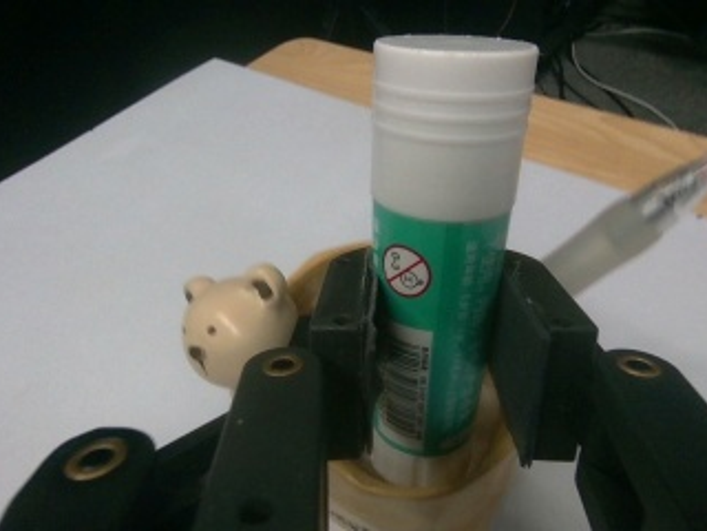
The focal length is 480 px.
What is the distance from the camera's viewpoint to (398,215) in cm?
7.9

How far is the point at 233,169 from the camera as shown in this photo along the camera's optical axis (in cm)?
31.7

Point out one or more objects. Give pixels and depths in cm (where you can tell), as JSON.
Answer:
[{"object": "green-and-white glue stick", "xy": [447, 233], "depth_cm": 7.7}, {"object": "clear-tipped pen", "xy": [632, 222]}, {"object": "tan cup", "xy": [416, 494], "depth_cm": 9.6}, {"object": "bear-head pen topper", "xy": [237, 321], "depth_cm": 10.4}]

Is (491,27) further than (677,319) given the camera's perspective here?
Yes

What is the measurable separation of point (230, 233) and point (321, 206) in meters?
0.053

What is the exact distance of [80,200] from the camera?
323mm

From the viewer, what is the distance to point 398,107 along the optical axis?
0.237ft

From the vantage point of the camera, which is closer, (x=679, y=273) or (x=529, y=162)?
(x=679, y=273)

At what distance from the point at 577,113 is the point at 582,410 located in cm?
31.2

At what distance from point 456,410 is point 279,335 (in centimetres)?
4.1

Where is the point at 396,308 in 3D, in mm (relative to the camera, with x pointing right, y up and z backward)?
(8, -8, -86)

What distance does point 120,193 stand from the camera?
1.052 feet

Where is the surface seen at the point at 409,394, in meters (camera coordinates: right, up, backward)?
(0.011, -0.025, -0.092)

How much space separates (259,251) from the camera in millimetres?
263

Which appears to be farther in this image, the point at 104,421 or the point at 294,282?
the point at 104,421

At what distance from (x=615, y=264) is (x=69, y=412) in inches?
8.84

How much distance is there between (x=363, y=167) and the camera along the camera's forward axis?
297 mm

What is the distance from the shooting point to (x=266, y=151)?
32.5 cm
